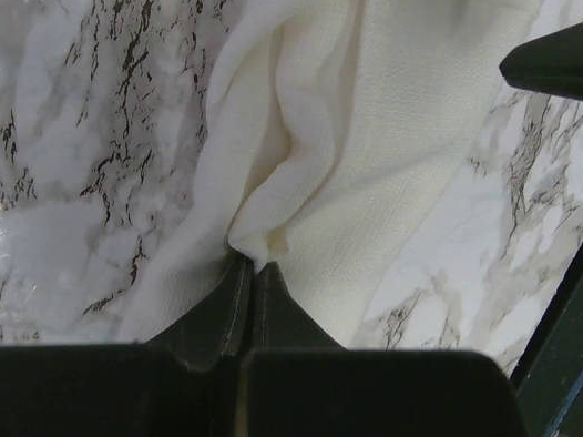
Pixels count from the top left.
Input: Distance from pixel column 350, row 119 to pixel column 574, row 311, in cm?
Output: 22.7
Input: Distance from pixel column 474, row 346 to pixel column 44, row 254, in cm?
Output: 21.4
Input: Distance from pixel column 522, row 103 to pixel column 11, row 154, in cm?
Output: 19.2
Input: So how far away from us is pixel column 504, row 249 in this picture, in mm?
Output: 219
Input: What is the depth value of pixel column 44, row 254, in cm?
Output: 12.5
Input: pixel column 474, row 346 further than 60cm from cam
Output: nope
